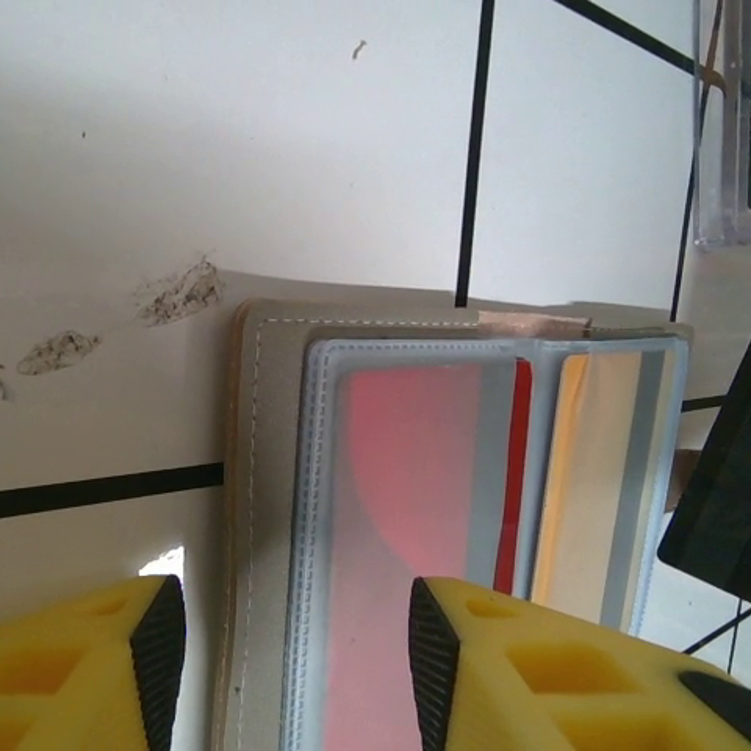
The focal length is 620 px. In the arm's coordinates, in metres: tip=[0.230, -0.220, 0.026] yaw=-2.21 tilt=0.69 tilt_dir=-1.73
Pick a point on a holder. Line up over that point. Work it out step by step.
Holder: pixel (262, 471)
Going straight down, the gripper lands at: (251, 572)
Offset right in the picture ≈ 0.002 m
Offset up in the picture ≈ 0.018 m
Picture right, in the arm's axes = (cos(yaw), sin(yaw)) = (cos(-2.21), sin(-2.21)) = (-0.597, -0.803)
Picture up, in the arm's axes = (-sin(yaw), cos(yaw)) = (0.803, -0.597)
Move = offset right × picture right + offset up × picture up = 0.002 × (-0.597, -0.803) + 0.018 × (0.803, -0.597) = (0.013, -0.012) m
Target = tip + move = (0.230, -0.220) + (0.013, -0.012) = (0.243, -0.232) m
Distance to move = √(0.013² + (-0.012)²) = 0.018 m
Already lined up (within 0.02 m)? 0.018 < 0.02, so yes
